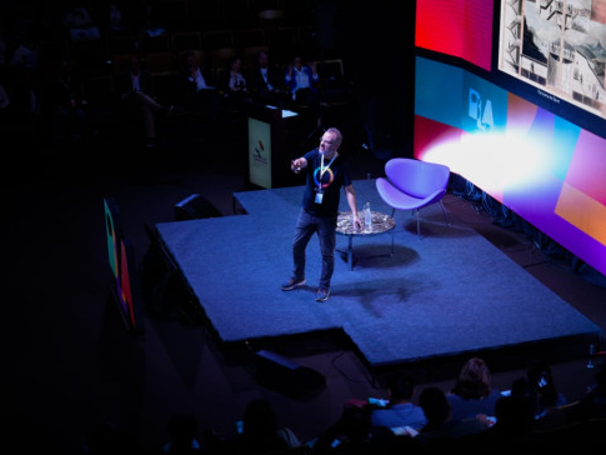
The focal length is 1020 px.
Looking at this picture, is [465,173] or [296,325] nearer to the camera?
[296,325]

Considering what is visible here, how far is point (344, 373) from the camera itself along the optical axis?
7434 millimetres

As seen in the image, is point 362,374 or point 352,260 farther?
point 352,260

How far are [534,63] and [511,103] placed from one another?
26.6 inches

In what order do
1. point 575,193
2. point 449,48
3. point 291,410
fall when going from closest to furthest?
point 291,410, point 575,193, point 449,48

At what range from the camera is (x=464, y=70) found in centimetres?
1084

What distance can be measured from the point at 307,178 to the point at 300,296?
3.36 feet

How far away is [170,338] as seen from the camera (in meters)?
8.09

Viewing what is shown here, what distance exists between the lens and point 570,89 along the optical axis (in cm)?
878

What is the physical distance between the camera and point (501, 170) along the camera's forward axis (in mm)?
10235

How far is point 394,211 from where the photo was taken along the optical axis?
1008 cm

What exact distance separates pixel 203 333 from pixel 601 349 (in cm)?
312

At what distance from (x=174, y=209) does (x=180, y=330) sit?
2.72m

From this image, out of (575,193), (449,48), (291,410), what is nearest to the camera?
(291,410)

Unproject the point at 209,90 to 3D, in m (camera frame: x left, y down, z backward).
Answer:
(1.28, -1.87, -13.98)

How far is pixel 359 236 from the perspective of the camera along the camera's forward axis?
9.71 m

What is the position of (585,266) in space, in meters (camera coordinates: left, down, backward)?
(-2.57, 0.36, -9.16)

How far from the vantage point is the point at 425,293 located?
843cm

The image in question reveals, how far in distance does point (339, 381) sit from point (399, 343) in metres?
0.57

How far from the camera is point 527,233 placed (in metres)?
10.1

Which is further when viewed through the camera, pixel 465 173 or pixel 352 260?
pixel 465 173

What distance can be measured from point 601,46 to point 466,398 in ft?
12.2

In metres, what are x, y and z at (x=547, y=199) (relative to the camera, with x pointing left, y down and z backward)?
(-2.29, -0.26, -9.40)
